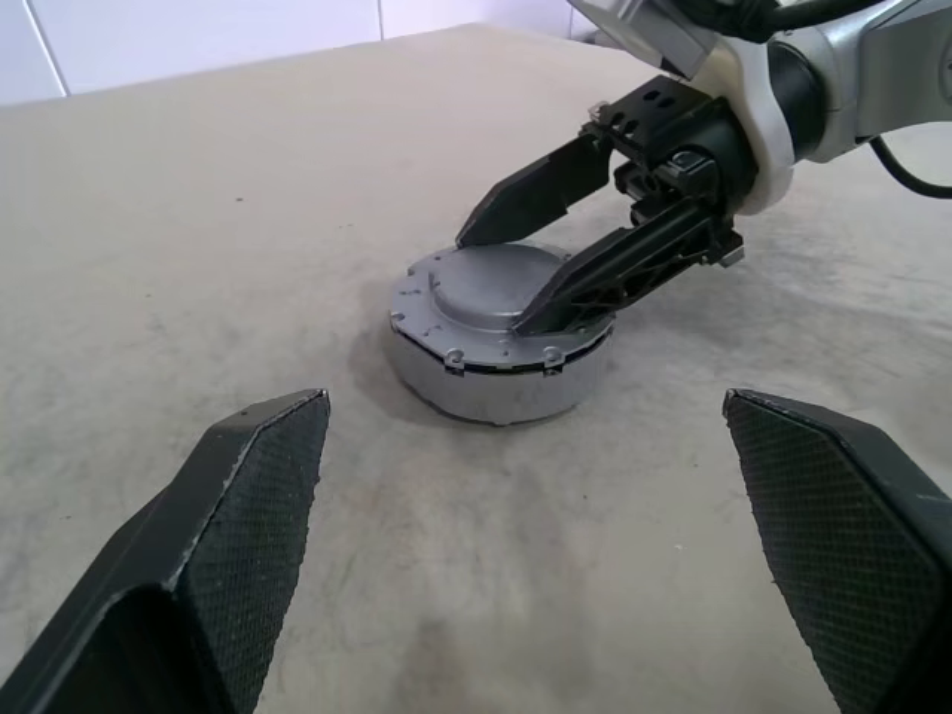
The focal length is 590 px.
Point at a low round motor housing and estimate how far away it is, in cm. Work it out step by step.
Position in the image: (457, 353)
Opposite edges: (393, 333), (610, 333)
Span in pixels = 610 − 393 = 217 px
Real span ≈ 8.0 cm
Distance from the camera = focal length × real span / span in pixels = 590 × 8.0 / 217 = 21.8 cm
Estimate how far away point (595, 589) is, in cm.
17.0
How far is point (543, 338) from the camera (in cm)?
20.8
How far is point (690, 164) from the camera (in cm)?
18.7
